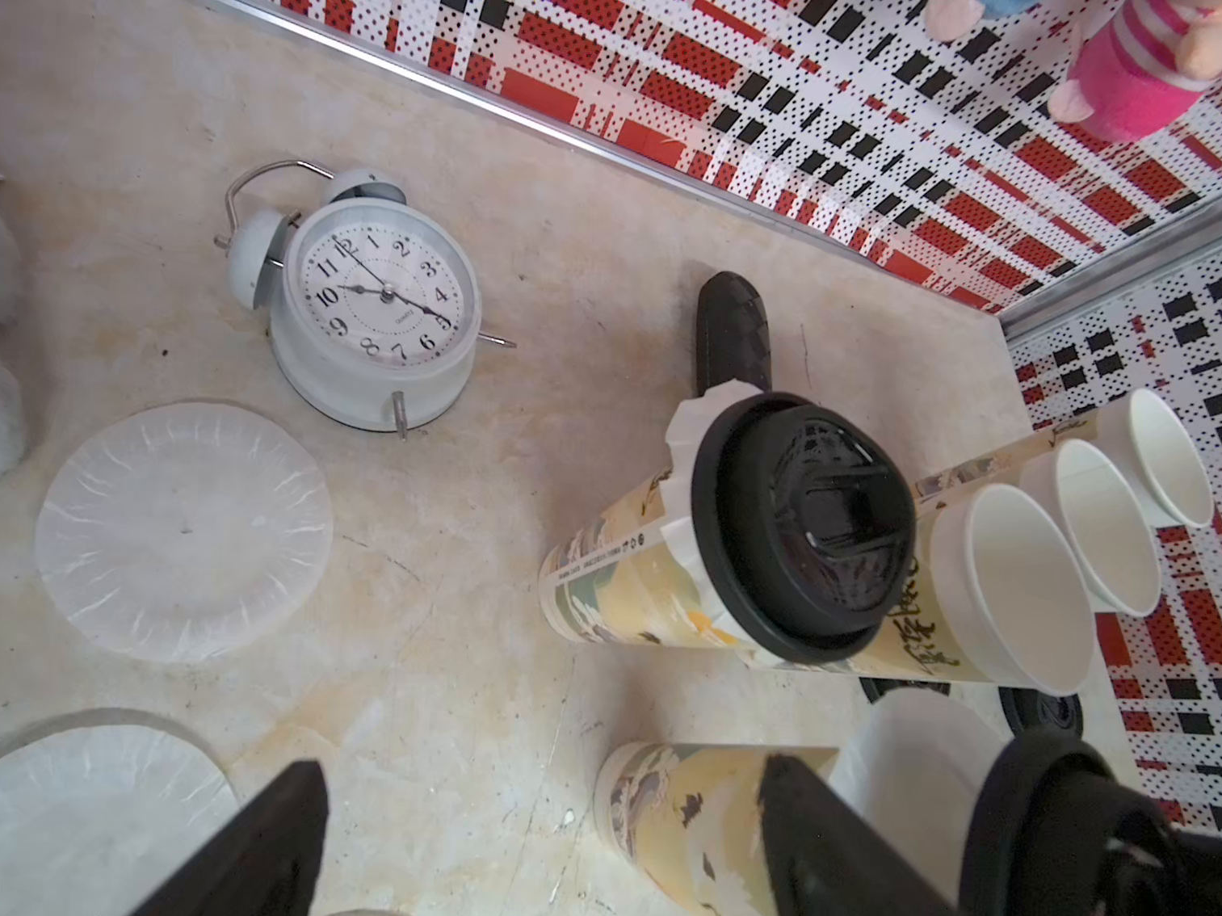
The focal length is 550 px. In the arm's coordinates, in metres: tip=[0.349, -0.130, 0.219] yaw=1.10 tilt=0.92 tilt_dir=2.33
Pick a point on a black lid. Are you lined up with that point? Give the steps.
Black lid: pixel (800, 493)
Going straight down, the gripper lands at: (374, 737)
Gap right in the picture ≈ 0.101 m
Gap up in the picture ≈ 0.073 m
Picture right, in the arm's axes = (cos(yaw), sin(yaw)) = (cos(1.10), sin(1.10)) = (0.454, 0.891)
Picture up, in the arm's axes = (-sin(yaw), cos(yaw)) = (-0.891, 0.454)
Move = gap right × picture right + gap up × picture up = 0.101 × (0.454, 0.891) + 0.073 × (-0.891, 0.454) = (-0.019, 0.123) m
New position = tip + move = (0.349, -0.130) + (-0.019, 0.123) = (0.330, -0.007) m
Distance to move = √((-0.019)² + 0.123²) = 0.124 m
Lined up (within 0.02 m)? 0.124 ≥ 0.02, so no
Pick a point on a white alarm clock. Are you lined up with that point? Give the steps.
White alarm clock: pixel (359, 274)
Going straight down, the gripper lands at: (374, 737)
Gap right in the picture ≈ -0.037 m
Gap up in the picture ≈ 0.217 m
Picture right, in the arm's axes = (cos(yaw), sin(yaw)) = (cos(1.10), sin(1.10)) = (0.454, 0.891)
Picture up, in the arm's axes = (-sin(yaw), cos(yaw)) = (-0.891, 0.454)
Move = gap right × picture right + gap up × picture up = -0.037 × (0.454, 0.891) + 0.217 × (-0.891, 0.454) = (-0.210, 0.066) m
New position = tip + move = (0.349, -0.130) + (-0.210, 0.066) = (0.139, -0.064) m
Distance to move = √((-0.210)² + 0.066²) = 0.220 m
Lined up (within 0.02 m)? 0.220 ≥ 0.02, so no
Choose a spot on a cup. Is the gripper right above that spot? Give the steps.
Cup: pixel (1134, 429)
Going straight down, the gripper lands at: (374, 737)
Gap right in the picture ≈ 0.415 m
Gap up in the picture ≈ 0.161 m
Picture right, in the arm's axes = (cos(yaw), sin(yaw)) = (cos(1.10), sin(1.10)) = (0.454, 0.891)
Picture up, in the arm's axes = (-sin(yaw), cos(yaw)) = (-0.891, 0.454)
Move = gap right × picture right + gap up × picture up = 0.415 × (0.454, 0.891) + 0.161 × (-0.891, 0.454) = (0.045, 0.443) m
New position = tip + move = (0.349, -0.130) + (0.045, 0.443) = (0.394, 0.313) m
Distance to move = √(0.045² + 0.443²) = 0.445 m
Lined up (within 0.02 m)? 0.445 ≥ 0.02, so no
